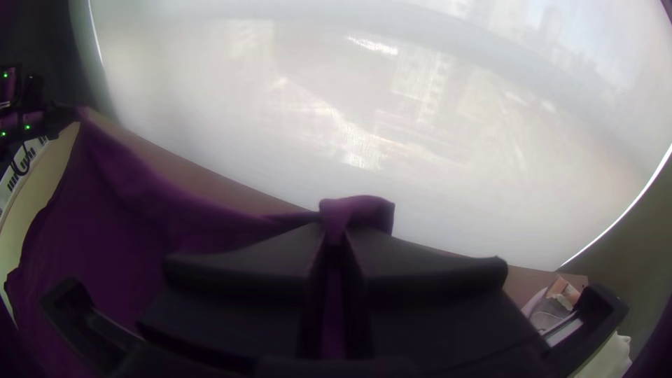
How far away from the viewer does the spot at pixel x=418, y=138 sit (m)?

The distance from the camera to the spot at pixel x=418, y=138 comes out to 0.388 metres.

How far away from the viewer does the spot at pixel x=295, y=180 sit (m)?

The distance from the camera to the spot at pixel x=295, y=180 comes out to 0.576 metres.

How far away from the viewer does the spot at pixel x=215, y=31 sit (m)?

The distance from the camera to the spot at pixel x=215, y=31 comes out to 0.374 metres.

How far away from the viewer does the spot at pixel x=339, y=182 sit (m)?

The distance from the camera to the spot at pixel x=339, y=182 comes out to 0.525 metres.

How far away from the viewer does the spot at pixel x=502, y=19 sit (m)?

The distance from the camera to the spot at pixel x=502, y=19 comes out to 0.223 metres.

